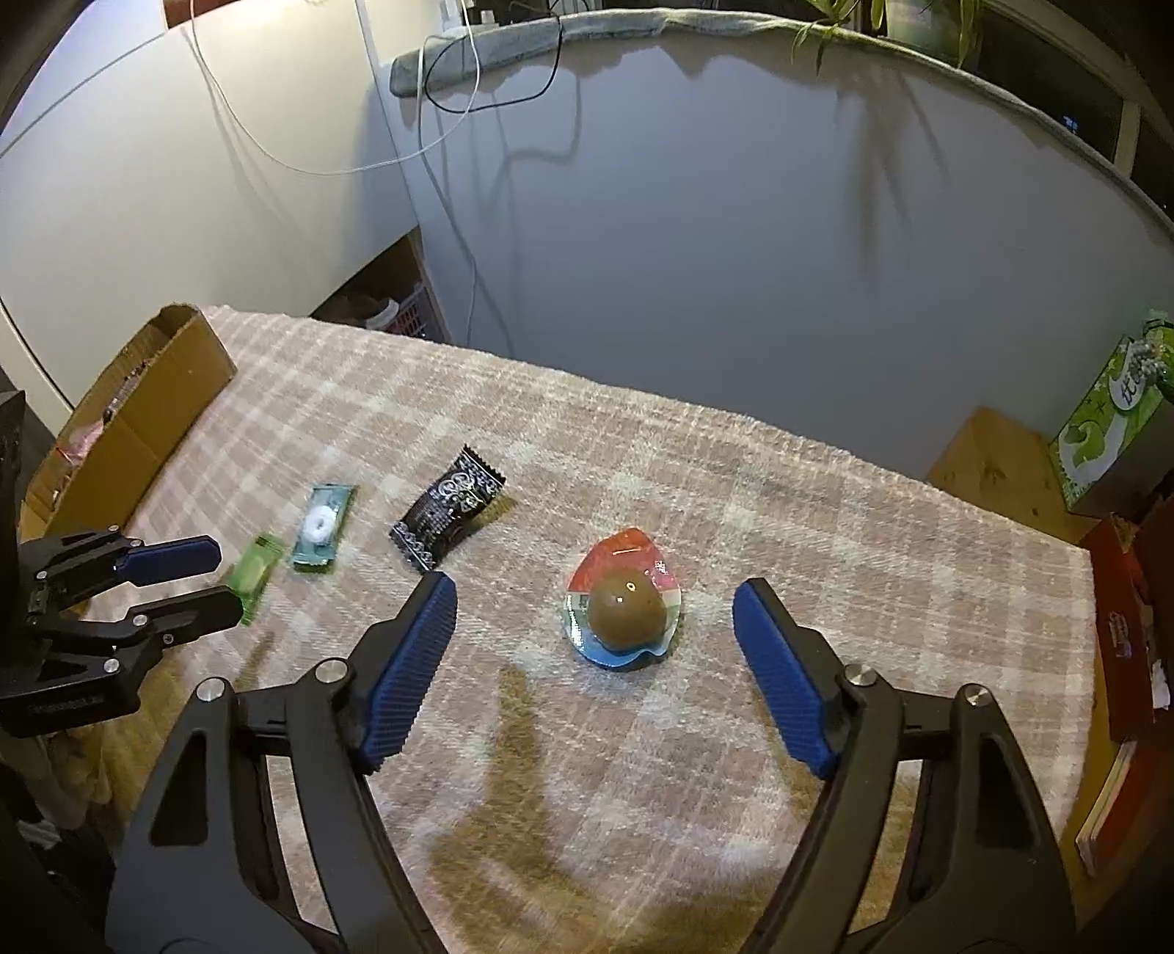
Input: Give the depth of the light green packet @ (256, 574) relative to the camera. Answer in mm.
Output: Its depth is about 169mm.
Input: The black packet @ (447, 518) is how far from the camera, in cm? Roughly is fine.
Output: Looks like 17cm.
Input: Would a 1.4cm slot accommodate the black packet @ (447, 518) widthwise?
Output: no
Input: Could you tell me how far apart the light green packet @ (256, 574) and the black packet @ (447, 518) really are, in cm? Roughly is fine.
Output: I'd say 11cm.
